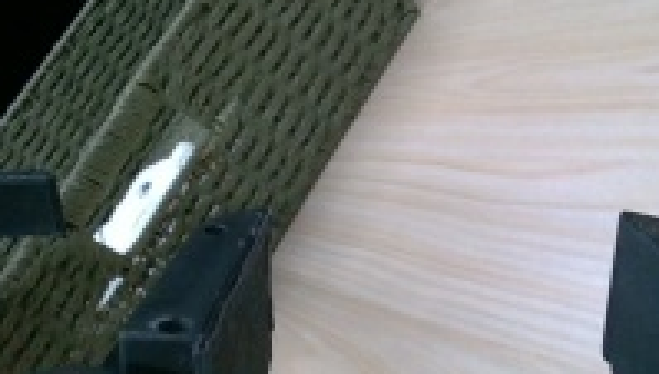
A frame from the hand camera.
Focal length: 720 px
Q: When you look at this photo, can you tell me which of the two, the point at <180, 230> or the point at <392, 286>, is positioned farther away from the camera that took it? Answer in a sentence.
A: Of the point at <180, 230> and the point at <392, 286>, the one sitting further away is the point at <180, 230>.
Q: When you look at this photo, can you tell me which of the two, the point at <91, 54> or the basket @ <233, 61>, is positioned farther away from the camera that took it? Answer in a sentence.
A: Of the point at <91, 54> and the basket @ <233, 61>, the one sitting further away is the point at <91, 54>.
Q: When you look at this photo, can you tell me which of the two, the point at <389, 243> or the point at <64, 67>, is positioned farther away from the camera that took it? Answer in a sentence.
A: Of the point at <389, 243> and the point at <64, 67>, the one sitting further away is the point at <64, 67>.
Q: When you look at this photo, can you tell me which of the two, the point at <177, 239> or the point at <654, 180>, is positioned farther away from the camera that took it? Answer in a sentence.
A: Of the point at <177, 239> and the point at <654, 180>, the one sitting further away is the point at <177, 239>.
Q: How distant is the basket @ <233, 61> from the point at <91, 54>? (in cm) Answer in a sentence.
A: The distance of the point at <91, 54> from the basket @ <233, 61> is about 25.3 centimeters.
Q: distance from the point at <180, 230> to the point at <654, 180>? (in cm) Answer in a sentence.
A: In the real scene, the point at <180, 230> and the point at <654, 180> are separated by 24.2 centimeters, point to point.
Q: dist the point at <177, 239> to the point at <64, 67>? (in cm) Answer in a sentence.
A: Between the point at <177, 239> and the point at <64, 67>, the distance is 27.1 centimeters.
